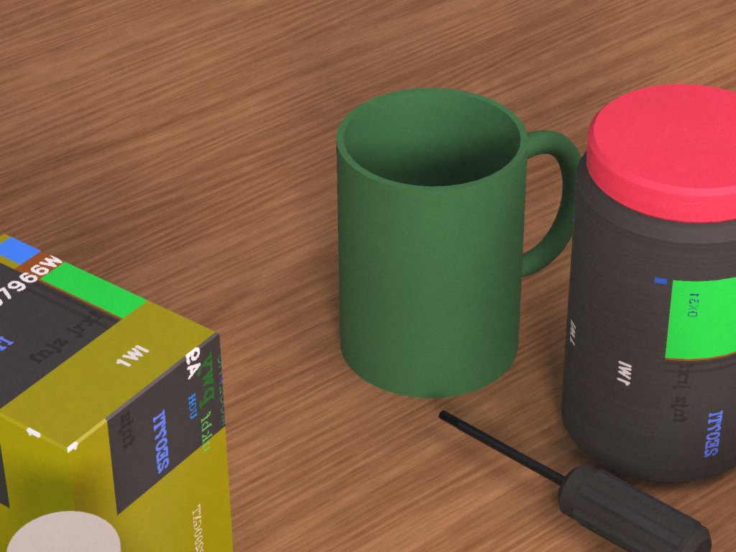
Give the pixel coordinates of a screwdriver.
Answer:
(609,504)

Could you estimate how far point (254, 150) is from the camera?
100.3cm

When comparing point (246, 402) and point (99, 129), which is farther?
point (99, 129)

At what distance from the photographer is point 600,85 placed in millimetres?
1051

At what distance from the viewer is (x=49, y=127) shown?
3.351 feet

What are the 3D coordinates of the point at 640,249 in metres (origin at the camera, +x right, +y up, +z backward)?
(0.099, 0.010, -0.737)

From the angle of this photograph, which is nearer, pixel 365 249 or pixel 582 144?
pixel 365 249

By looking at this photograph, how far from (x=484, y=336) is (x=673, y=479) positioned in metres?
0.099

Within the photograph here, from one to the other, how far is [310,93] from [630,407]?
32.9cm

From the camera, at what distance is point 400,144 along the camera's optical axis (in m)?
0.860

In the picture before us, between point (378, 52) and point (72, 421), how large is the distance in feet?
1.722

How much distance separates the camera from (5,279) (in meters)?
0.644

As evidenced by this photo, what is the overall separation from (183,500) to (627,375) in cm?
20.8

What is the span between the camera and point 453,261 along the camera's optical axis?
0.808 metres

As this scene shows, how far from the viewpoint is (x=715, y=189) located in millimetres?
721

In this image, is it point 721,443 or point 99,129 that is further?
point 99,129

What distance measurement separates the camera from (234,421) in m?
0.837

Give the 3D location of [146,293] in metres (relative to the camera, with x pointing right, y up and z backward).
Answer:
(-0.099, -0.008, -0.908)
